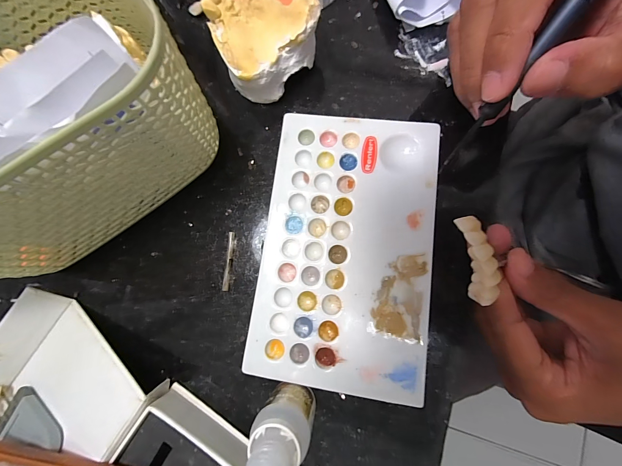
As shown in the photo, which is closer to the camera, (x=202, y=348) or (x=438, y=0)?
(x=202, y=348)

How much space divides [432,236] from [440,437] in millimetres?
103

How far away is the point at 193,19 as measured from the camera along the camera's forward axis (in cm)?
20.8

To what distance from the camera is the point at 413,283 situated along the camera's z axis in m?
0.150

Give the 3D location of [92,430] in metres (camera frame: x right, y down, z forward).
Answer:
(-0.108, 0.098, 0.139)

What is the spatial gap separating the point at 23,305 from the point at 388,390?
0.207m

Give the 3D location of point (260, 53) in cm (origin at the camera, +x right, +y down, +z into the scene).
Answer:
(-3.0, -10.7, 16.8)

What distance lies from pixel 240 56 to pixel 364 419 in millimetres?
214

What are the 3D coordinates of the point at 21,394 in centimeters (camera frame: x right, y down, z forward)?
(-16.1, 9.0, 15.6)

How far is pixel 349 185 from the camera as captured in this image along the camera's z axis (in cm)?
16.7

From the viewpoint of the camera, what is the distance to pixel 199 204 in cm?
18.1

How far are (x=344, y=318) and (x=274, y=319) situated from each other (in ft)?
0.124

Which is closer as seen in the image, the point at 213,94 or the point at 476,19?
the point at 476,19

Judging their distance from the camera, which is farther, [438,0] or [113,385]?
[438,0]

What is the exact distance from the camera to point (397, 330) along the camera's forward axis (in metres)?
0.146

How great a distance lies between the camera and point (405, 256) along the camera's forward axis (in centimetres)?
15.3

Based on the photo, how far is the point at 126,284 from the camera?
0.175m

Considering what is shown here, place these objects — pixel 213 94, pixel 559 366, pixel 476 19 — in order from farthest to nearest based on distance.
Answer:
1. pixel 213 94
2. pixel 559 366
3. pixel 476 19

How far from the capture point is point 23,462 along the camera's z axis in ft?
0.413

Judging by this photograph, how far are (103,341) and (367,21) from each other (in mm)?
262

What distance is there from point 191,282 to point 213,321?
27 mm

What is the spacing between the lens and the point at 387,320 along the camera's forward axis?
0.484 feet

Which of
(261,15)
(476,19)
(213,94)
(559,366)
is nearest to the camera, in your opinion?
(476,19)
